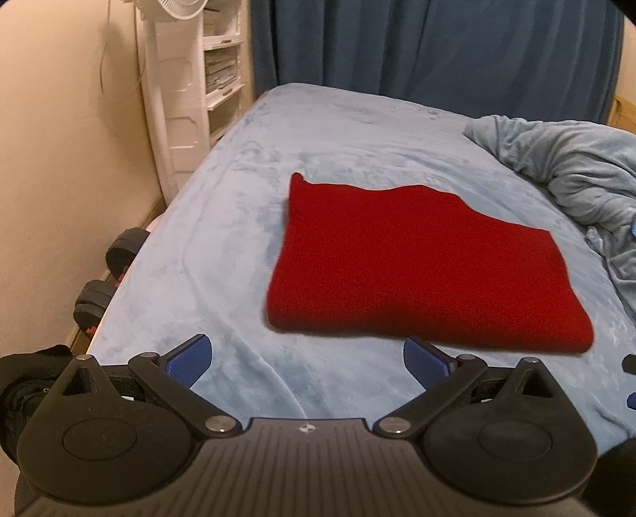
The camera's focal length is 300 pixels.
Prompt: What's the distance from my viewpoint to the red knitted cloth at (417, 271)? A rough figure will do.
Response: Depth: 0.35 m.

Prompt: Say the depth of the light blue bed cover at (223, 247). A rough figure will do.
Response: Maybe 0.41 m.

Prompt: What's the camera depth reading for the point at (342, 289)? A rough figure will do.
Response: About 0.32 m from the camera.

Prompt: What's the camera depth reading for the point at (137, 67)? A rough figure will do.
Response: About 0.74 m.

